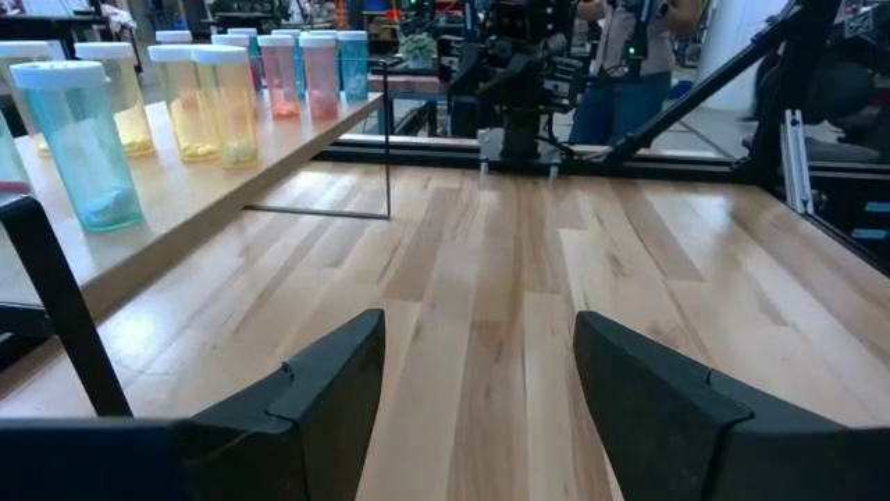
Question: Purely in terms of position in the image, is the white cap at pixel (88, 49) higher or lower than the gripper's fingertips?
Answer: higher

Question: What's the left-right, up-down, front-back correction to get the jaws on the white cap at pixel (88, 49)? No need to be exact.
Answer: 206 mm to the left, then 77 mm up, then 169 mm forward

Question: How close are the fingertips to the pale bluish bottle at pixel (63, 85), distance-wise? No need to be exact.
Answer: around 172 mm

